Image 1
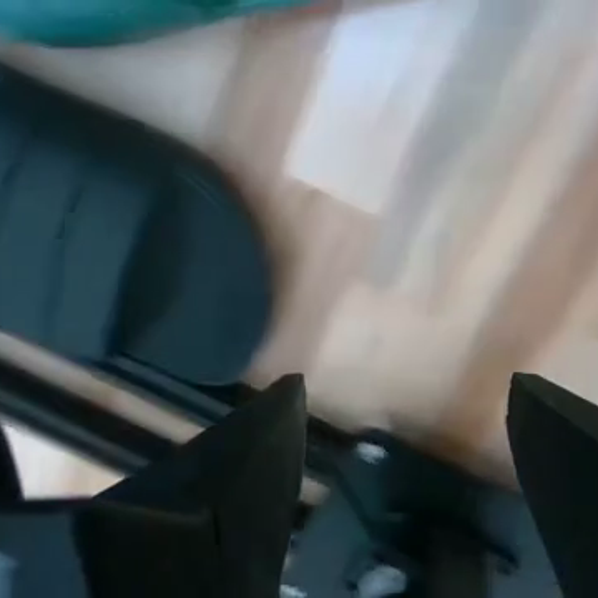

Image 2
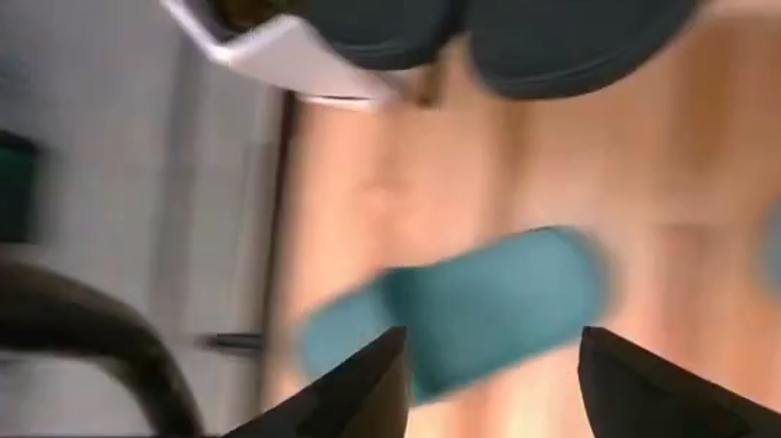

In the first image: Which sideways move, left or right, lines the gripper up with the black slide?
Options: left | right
left
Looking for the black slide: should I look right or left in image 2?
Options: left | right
right
